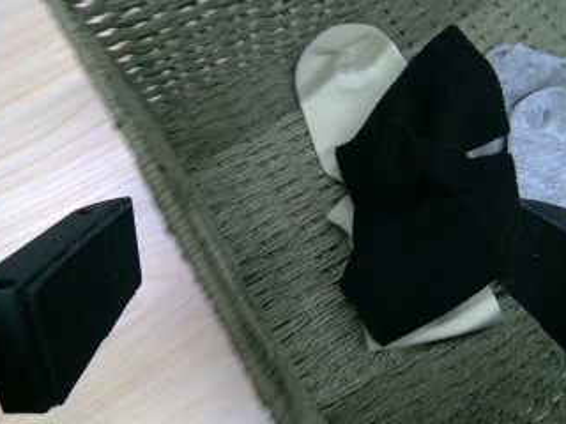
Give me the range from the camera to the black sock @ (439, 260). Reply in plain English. It's roughly 19.4cm from the lens.
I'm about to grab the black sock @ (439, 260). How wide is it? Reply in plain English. My estimate is 9.4cm.
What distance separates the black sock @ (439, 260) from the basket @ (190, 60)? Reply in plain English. The distance is about 17.8cm.
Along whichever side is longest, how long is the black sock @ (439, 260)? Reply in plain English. close to 14.6cm
